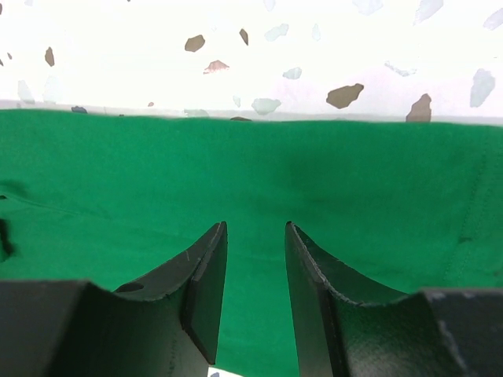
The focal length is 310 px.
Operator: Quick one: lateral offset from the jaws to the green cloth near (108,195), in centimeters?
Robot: 11.4 cm left
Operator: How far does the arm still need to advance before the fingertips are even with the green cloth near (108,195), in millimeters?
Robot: Roughly 68 mm
